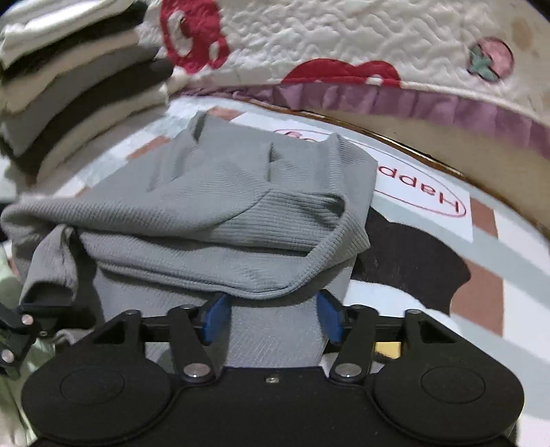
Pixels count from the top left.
Point to the purple frill, then give the depth in inches.

[383, 102], 12 inches

